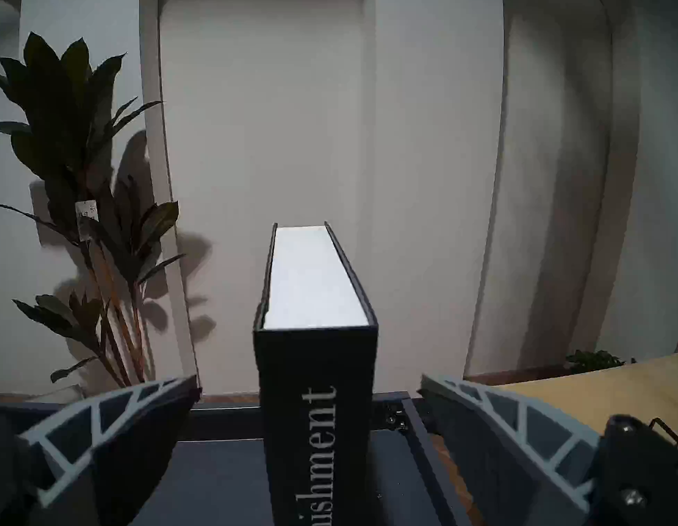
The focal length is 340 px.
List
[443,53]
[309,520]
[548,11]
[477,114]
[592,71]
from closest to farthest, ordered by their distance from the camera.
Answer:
1. [309,520]
2. [443,53]
3. [477,114]
4. [548,11]
5. [592,71]

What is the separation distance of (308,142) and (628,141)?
1512mm

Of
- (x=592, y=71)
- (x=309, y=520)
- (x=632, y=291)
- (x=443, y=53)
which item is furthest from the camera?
(x=632, y=291)

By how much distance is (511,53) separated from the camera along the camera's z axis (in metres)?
1.386

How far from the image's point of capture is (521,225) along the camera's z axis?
5.336ft

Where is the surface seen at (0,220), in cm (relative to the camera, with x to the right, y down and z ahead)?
(-151.3, -21.5, 121.8)

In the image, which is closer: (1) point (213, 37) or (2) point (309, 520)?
(2) point (309, 520)

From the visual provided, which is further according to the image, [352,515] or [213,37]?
[213,37]

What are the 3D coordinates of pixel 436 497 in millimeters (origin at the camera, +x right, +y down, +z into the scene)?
(92, 215, 285)

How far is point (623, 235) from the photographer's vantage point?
1.513 m

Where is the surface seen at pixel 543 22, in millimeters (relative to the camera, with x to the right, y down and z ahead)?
(930, -1093, 1360)

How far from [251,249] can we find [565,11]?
6.041ft

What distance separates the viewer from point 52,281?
1.178m

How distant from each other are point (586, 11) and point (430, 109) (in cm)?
111.0

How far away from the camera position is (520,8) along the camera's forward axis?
4.367 ft

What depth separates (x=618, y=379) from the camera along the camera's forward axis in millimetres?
583

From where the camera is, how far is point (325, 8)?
4.027 feet

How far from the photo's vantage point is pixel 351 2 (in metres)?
1.232

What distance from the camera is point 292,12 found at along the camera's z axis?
1.216 meters

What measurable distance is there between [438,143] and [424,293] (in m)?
0.598

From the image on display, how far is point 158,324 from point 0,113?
3.774 ft

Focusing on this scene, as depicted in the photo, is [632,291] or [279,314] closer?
[279,314]

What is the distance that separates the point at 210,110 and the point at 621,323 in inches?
88.76
